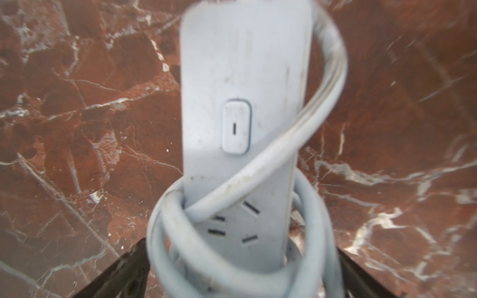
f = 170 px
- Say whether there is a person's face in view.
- No, there isn't.
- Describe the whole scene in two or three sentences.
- A pale grey or white power strip with a single switch and socket slots lies with its thick cord looped around it. Beneath it is a reddish-brown, marble-like surface with white veins. Dark parts, likely of the gripper, show at the bottom edge.
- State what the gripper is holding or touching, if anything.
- The gripper's dark tips are close to the looped cord, but it isn't clear whether they are touching it.
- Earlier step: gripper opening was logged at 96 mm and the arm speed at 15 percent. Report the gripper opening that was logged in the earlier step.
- 96 mm
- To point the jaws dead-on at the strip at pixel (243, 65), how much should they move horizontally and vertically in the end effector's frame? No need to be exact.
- 0 centimeters right / 9 centimeters up
